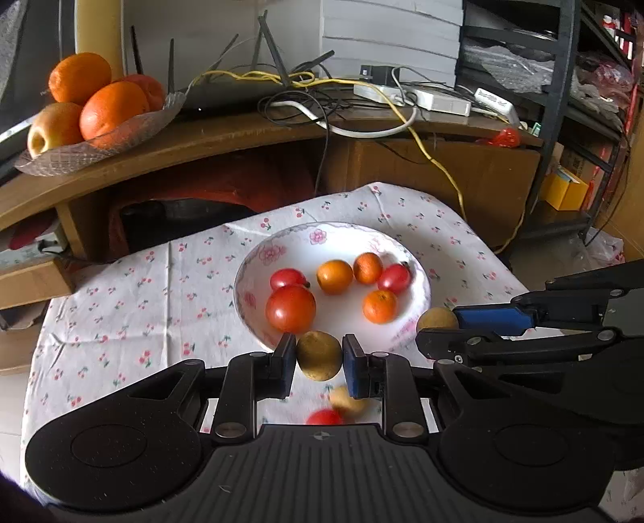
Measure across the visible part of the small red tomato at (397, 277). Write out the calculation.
True size ≈ 3.0 cm
Opposite edges: (382, 273), (411, 281)
Apparent size = √((411 − 382)² + (281 − 273)²) = 30 px
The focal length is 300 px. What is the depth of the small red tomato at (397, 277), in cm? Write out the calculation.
Distance = focal length × true size ÷ apparent size = 300 × 3.0 ÷ 30 = 30.0 cm
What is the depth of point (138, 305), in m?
0.29
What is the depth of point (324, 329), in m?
0.27
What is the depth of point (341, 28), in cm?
51.4
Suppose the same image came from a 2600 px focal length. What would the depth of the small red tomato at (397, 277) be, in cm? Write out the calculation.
Distance = focal length × true size ÷ apparent size = 2600 × 3.0 ÷ 30 = 260.0 cm
